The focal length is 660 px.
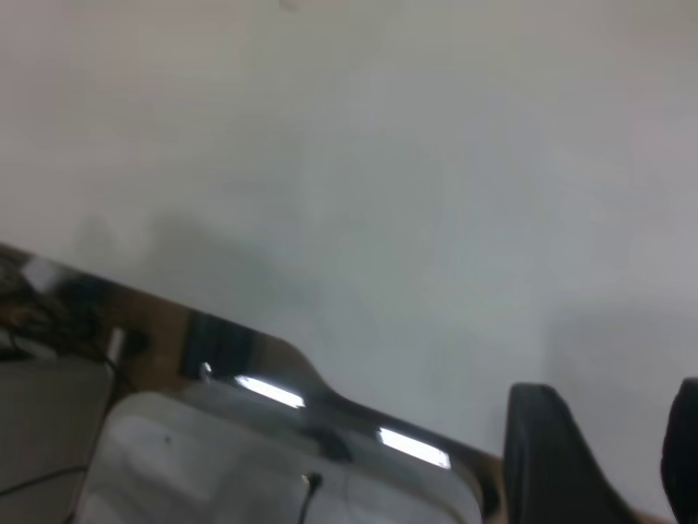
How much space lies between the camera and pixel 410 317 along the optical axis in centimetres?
46.8

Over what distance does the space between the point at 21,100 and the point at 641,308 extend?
502 millimetres

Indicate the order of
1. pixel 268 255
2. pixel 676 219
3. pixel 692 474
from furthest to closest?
pixel 268 255
pixel 676 219
pixel 692 474

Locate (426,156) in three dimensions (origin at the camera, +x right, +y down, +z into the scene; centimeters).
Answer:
(5.9, -7.9, 46.9)

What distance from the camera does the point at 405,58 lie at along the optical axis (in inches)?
18.67

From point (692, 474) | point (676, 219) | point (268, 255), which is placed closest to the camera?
point (692, 474)

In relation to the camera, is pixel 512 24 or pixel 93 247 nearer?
pixel 512 24

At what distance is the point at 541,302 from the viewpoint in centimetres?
44.6

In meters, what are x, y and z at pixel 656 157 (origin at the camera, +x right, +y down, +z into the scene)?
(0.202, -0.071, 0.432)

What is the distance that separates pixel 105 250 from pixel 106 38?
0.556 feet

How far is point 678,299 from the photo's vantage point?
0.42m

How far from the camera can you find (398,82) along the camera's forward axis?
0.47m

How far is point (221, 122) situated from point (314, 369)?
20.0 cm

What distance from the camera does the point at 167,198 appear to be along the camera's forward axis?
20.43 inches

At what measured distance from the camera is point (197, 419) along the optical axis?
47.8cm

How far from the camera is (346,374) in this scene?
47.8 centimetres

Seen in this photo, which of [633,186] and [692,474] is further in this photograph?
[633,186]

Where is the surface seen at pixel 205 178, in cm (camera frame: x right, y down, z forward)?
(-10.6, -6.9, 51.1)

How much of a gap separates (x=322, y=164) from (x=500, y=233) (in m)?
0.14

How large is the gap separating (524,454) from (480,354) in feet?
1.18

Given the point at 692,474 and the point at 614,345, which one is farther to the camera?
the point at 614,345

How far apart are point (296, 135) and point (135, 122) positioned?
13.4 cm

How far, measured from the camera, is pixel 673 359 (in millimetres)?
425
